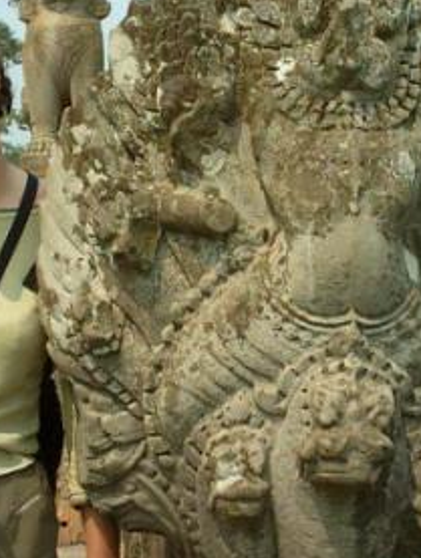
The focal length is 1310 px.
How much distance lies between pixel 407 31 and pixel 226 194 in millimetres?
396

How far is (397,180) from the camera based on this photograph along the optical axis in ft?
6.72

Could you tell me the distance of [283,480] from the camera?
6.64 ft

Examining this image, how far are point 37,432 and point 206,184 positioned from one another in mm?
492

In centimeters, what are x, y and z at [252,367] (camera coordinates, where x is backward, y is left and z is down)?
(-205, -7, 14)

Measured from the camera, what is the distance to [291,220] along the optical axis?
2039 millimetres

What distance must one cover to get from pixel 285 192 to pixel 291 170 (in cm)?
4

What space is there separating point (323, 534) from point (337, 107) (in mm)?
664

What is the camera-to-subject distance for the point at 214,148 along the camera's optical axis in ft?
7.05

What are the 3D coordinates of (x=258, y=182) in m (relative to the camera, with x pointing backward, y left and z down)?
(-2.13, -0.08, -0.16)

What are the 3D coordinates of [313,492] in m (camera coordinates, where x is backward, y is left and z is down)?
(-2.02, -0.16, 0.32)

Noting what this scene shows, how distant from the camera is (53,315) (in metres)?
2.09

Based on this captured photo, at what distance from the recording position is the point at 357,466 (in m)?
1.95

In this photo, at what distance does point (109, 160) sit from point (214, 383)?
0.41m

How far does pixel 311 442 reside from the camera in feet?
6.43

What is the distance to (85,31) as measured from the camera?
7.55 m

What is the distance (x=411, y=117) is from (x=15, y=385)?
2.52ft

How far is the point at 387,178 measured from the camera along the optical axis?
204cm
